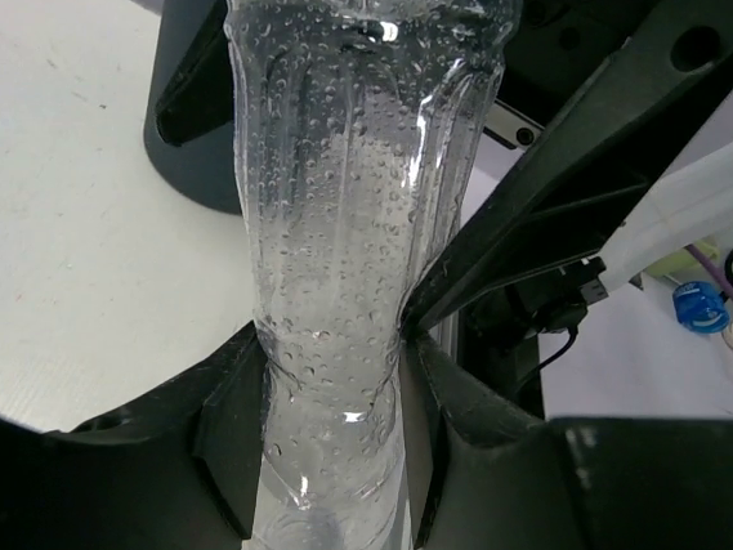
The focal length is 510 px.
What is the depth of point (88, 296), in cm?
35.8
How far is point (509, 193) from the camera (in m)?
0.11
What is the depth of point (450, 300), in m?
0.12
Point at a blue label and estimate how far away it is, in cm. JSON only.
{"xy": [700, 307], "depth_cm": 78.2}
